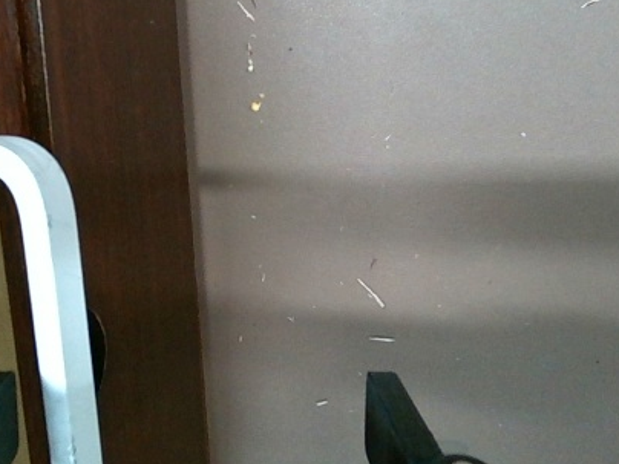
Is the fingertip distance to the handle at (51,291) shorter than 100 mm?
Yep
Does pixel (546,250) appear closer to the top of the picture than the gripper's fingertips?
Yep
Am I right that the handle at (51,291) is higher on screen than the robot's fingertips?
Yep
